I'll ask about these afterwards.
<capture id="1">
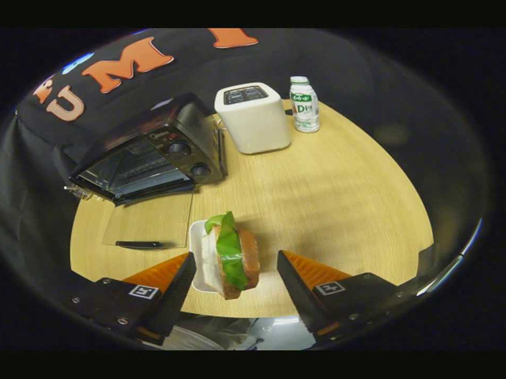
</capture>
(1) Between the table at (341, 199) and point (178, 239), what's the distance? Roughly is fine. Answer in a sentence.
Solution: I get 322 mm.
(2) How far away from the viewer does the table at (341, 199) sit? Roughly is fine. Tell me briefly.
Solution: Somewhere near 279 mm.
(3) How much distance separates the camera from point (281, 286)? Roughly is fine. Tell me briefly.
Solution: Approximately 223 mm.
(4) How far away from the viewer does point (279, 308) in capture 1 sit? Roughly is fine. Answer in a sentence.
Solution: The camera is 202 mm from point (279, 308) in capture 1.
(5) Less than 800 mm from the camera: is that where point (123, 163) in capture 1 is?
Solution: yep
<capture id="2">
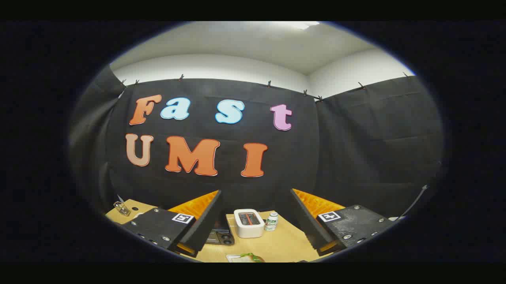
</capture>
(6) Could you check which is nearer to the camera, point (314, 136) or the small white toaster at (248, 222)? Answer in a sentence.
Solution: I'd say the small white toaster at (248, 222).
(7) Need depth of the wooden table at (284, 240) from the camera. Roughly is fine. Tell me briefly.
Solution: Depth: 495 mm.
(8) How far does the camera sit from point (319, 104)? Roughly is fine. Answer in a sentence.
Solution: That's 987 mm.
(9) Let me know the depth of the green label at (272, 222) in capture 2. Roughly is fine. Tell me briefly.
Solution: Somewhere near 593 mm.
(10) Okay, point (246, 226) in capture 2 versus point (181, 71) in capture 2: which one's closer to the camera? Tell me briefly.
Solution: Point (246, 226) in capture 2, I think.
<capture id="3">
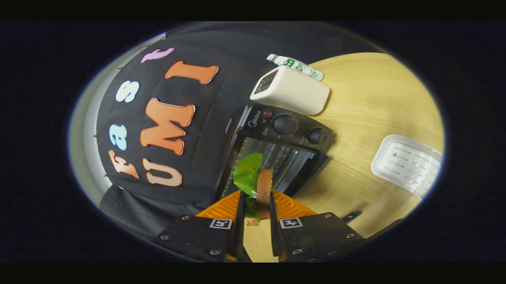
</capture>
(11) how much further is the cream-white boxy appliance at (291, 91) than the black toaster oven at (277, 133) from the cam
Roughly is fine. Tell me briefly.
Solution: by 54 mm
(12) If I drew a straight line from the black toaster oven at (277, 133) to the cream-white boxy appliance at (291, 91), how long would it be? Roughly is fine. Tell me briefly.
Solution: Approximately 136 mm.
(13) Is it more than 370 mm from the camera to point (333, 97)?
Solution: nope
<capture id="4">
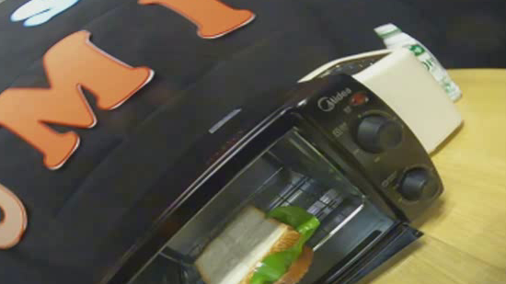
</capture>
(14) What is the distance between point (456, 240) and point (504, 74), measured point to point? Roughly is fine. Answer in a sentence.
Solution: I'd say 299 mm.
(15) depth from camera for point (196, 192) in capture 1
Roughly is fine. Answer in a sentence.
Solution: It's roughly 369 mm from the lens.
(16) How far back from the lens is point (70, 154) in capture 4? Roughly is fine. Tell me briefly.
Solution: 605 mm or so.
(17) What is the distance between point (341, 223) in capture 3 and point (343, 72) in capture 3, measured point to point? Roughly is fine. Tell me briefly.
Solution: Around 351 mm.
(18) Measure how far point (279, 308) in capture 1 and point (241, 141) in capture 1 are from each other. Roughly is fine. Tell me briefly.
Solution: 359 mm
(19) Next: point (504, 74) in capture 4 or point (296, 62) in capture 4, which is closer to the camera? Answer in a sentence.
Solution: Point (504, 74) in capture 4 is closer.
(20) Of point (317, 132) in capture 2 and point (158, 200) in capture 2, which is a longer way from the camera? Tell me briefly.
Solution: Point (317, 132) in capture 2, I'd say.
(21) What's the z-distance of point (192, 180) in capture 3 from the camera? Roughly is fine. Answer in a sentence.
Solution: That's 764 mm.
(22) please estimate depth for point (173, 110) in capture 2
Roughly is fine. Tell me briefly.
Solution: Looks like 689 mm.
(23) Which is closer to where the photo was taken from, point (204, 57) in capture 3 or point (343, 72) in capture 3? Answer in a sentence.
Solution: Point (343, 72) in capture 3 sits closer.
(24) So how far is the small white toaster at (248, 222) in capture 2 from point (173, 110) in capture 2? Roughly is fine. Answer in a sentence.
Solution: The distance is about 881 mm.
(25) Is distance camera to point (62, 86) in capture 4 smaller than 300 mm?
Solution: nope
